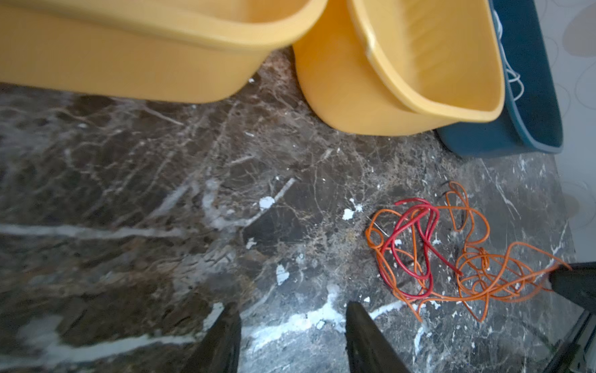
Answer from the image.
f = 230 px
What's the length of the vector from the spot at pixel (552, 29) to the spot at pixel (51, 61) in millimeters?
868mm

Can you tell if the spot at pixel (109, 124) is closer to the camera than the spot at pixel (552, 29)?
yep

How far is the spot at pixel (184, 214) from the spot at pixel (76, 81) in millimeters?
60mm

